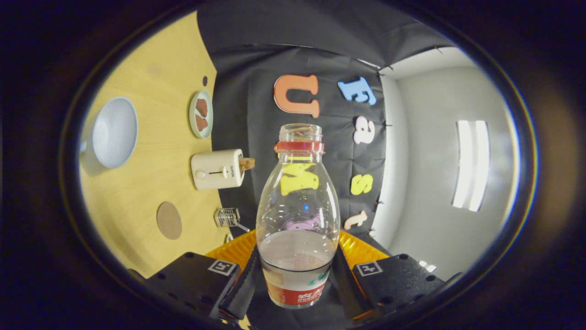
in the picture how much farther away the point at (395, 182) is than the point at (194, 143)
Report lengths in inches. No need to be exact. Leave out the unit. Answer: 39
In this photo, does the point at (201, 162) lie less than 20 in from the point the shot was taken from? Reply YES or NO. Answer: YES
Quick one: depth of the point at (260, 158), in inches? No need to be exact. Leave out the unit. Answer: 31
Roughly how far is the point at (283, 193) from the point at (395, 182) in the actual scene, in inches? No need to be exact. Leave out the unit. Answer: 69
How far off is the point at (417, 118) from whoever took this picture, in inches? No need to be exact. Leave out the unit. Answer: 46
how far away is the point at (283, 193) from the camera in this shot
Report lengths in inches. No need to be exact. Leave out the unit. Answer: 3
Guess how far the point at (403, 144) is from the lens. Report lengths in inches. No need to be exact. Leave out the unit. Answer: 54
If you stretched a string from the point at (403, 144) straight to the point at (194, 143), how long would it be, in inches? No need to be exact. Leave out the unit. Answer: 72
